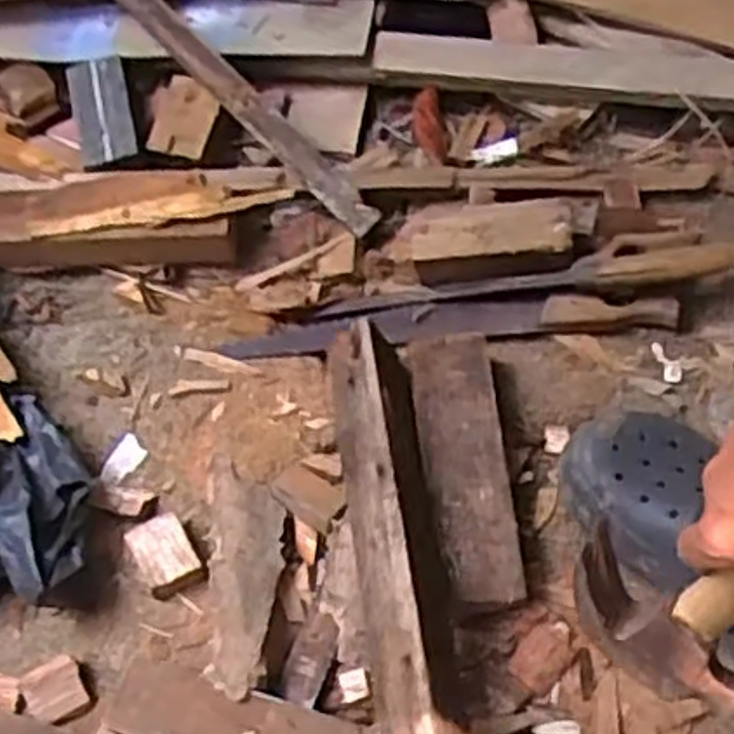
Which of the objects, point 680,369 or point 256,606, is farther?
point 680,369

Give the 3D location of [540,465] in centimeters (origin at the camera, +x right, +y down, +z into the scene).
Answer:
(14.1, 8.0, 83.8)

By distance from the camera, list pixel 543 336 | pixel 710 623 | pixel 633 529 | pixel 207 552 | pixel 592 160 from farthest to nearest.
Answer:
pixel 592 160 → pixel 543 336 → pixel 207 552 → pixel 633 529 → pixel 710 623

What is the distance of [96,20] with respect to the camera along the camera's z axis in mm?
1072

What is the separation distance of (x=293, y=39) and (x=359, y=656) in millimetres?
625

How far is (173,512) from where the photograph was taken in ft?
2.715

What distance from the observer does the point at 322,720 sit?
70.2 centimetres

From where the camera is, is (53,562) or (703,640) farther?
(53,562)

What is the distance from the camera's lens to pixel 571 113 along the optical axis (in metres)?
1.006

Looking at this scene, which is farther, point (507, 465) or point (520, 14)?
point (520, 14)

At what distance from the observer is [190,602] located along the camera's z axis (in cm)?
79.3

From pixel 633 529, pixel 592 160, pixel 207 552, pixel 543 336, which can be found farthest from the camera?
pixel 592 160

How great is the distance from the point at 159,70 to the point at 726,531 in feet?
2.671

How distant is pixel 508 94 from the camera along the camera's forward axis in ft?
3.333

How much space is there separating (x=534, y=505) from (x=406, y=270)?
253 millimetres

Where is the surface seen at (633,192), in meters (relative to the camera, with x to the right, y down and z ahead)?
(0.241, -0.156, 0.950)

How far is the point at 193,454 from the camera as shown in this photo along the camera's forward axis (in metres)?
0.873

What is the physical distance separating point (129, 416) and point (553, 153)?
0.460 metres

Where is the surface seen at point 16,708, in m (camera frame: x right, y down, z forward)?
(-0.249, 0.244, 0.747)

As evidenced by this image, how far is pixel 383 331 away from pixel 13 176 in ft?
1.244

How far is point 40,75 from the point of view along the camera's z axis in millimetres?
1068

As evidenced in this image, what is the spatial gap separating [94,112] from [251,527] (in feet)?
1.447

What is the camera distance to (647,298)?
2.873ft
